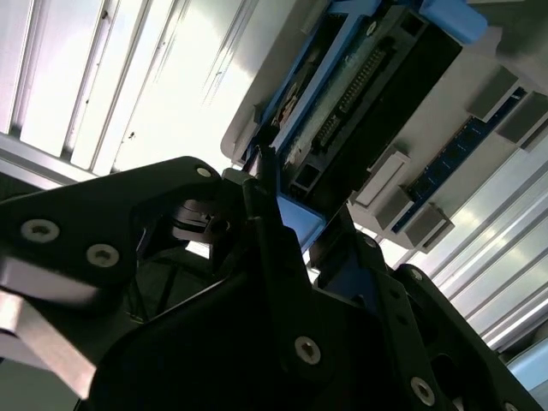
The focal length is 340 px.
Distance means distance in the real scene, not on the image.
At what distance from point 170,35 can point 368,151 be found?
19.0cm

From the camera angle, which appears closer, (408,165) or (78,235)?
(78,235)

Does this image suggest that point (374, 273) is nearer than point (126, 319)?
No

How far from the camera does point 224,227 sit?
11.1cm

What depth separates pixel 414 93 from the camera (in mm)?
98

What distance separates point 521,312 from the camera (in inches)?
14.91

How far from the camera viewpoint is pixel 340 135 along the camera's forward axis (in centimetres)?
10.7

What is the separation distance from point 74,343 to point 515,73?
160 millimetres

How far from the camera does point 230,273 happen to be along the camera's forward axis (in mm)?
88

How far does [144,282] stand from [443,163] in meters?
1.29

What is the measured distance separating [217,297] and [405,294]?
0.05 m

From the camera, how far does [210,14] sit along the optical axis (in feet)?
0.74

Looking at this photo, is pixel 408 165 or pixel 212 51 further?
pixel 408 165

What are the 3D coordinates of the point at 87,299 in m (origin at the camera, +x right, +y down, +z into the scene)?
(-0.033, 0.017, 0.060)

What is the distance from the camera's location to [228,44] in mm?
237

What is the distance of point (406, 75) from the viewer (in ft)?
0.32

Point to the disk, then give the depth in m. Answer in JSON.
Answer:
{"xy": [360, 86], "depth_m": 0.101}

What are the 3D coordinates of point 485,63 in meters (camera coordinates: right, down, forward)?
(0.152, -0.100, 0.238)
